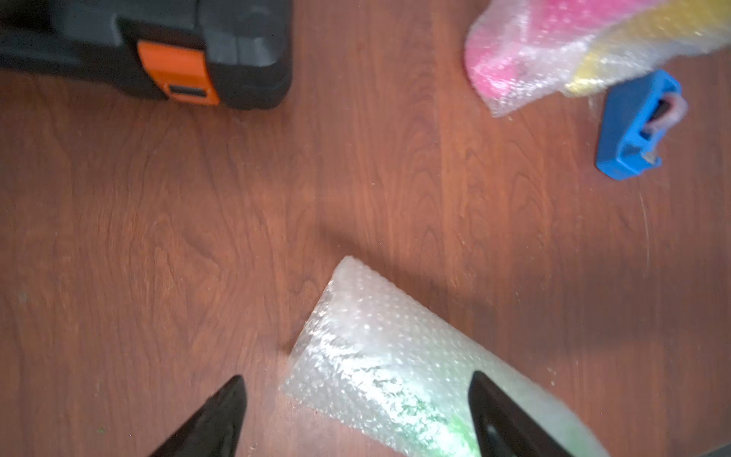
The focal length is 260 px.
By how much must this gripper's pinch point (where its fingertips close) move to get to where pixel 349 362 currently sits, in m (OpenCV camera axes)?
(-0.008, 0.029, 0.071)

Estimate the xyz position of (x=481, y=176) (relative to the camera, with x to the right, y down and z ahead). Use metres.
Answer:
(0.140, -0.062, 0.299)

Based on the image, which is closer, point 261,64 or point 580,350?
point 261,64

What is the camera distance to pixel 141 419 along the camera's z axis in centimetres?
20.5

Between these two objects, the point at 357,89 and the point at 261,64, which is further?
the point at 357,89

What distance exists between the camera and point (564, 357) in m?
0.327

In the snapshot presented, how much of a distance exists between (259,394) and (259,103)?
0.237m

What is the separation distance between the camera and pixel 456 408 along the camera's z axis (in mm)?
162

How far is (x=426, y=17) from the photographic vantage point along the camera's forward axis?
0.284 m

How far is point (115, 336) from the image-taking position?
0.202 metres

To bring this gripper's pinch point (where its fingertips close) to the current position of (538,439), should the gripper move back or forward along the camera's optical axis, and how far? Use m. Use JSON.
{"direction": "back", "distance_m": 0.033}

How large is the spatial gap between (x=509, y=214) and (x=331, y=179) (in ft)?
0.719

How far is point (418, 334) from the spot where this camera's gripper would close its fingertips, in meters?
0.097

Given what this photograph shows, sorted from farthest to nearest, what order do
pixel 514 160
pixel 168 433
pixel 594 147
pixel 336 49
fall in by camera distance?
1. pixel 594 147
2. pixel 514 160
3. pixel 336 49
4. pixel 168 433

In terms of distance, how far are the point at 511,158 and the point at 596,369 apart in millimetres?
290

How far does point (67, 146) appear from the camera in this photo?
19.7 centimetres

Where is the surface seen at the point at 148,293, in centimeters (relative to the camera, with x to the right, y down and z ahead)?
(-17.4, 4.6, 20.9)

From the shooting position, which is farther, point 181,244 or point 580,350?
point 580,350

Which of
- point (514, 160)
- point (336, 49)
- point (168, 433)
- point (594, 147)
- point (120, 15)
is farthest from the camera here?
point (594, 147)

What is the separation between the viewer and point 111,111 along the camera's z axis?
0.205 m

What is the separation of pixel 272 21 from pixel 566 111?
14.64 inches

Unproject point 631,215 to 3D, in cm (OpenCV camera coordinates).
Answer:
(38.7, -2.3, 36.5)

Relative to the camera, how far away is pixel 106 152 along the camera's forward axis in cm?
20.3

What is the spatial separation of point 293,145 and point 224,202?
79mm

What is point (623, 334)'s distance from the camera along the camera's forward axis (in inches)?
14.04

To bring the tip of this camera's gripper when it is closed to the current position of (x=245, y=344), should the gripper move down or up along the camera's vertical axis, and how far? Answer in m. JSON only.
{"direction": "down", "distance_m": 0.042}

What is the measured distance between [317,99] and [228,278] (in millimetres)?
178
